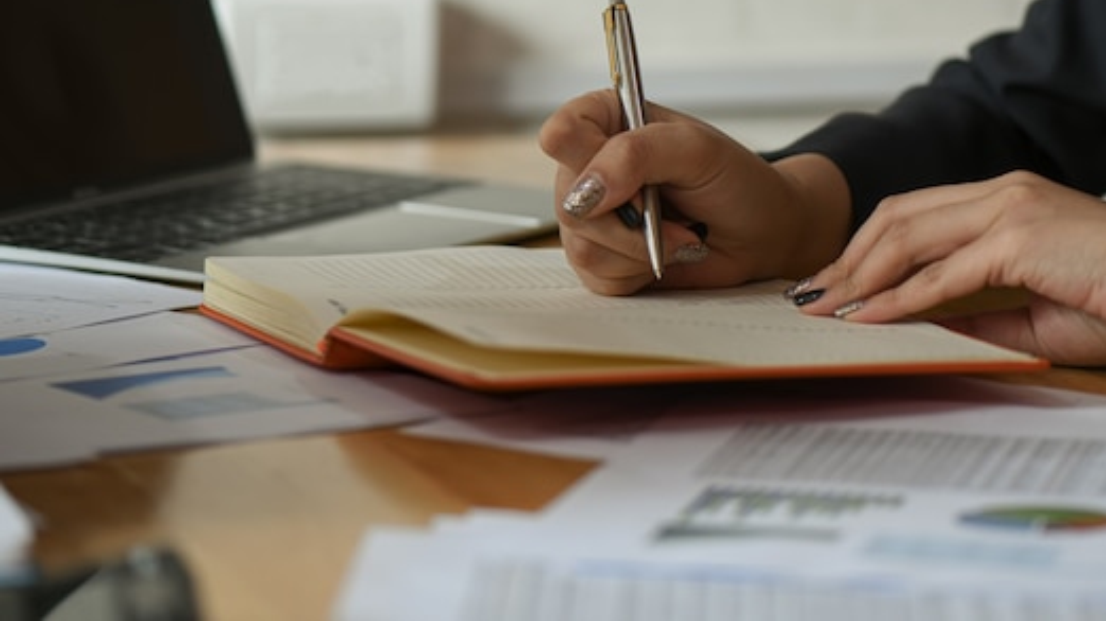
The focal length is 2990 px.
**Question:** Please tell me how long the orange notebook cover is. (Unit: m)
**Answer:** 0.3

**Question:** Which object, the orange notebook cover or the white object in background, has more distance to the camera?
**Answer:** white object in background

